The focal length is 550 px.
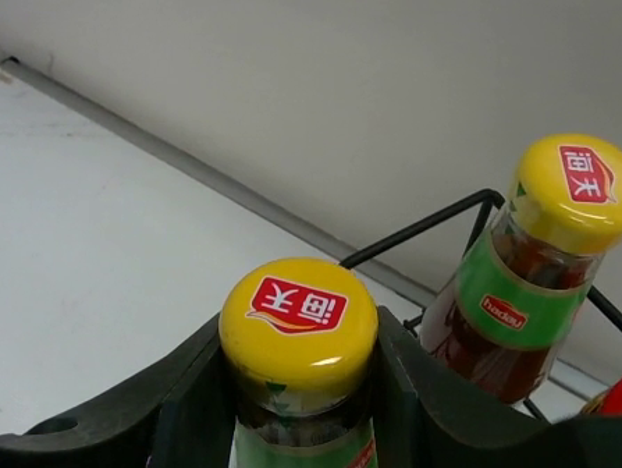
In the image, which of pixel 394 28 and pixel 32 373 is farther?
pixel 32 373

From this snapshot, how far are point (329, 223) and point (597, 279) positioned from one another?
9.68 inches

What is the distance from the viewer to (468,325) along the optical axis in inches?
7.20

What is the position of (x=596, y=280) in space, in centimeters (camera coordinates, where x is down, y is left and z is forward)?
(3.3, -20.4, 38.5)

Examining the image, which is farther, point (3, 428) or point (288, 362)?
point (3, 428)

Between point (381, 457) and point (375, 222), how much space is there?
39.1cm

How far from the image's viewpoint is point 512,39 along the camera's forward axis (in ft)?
0.994

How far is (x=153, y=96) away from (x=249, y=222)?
16.5 centimetres

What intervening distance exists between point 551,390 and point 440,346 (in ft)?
0.981

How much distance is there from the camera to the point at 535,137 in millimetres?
336

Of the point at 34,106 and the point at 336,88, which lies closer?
the point at 336,88

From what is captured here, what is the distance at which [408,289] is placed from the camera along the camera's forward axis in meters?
0.509

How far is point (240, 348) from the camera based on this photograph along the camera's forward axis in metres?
0.110

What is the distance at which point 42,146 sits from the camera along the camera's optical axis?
61.2 centimetres

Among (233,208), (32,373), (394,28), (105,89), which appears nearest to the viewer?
(394,28)

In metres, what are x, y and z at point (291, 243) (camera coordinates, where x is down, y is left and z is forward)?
(0.009, 0.019, 0.533)

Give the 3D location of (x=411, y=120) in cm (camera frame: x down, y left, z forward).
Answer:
(-8.0, -7.1, 38.8)

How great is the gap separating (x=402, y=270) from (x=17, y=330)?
0.349 metres

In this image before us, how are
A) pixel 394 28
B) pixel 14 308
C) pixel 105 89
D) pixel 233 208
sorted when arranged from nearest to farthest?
pixel 394 28 < pixel 14 308 < pixel 233 208 < pixel 105 89

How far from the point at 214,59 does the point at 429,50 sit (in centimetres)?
20.5

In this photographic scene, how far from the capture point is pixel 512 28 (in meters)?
0.299

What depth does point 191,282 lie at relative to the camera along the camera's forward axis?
0.508 metres

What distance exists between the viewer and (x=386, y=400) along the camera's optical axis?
0.099m
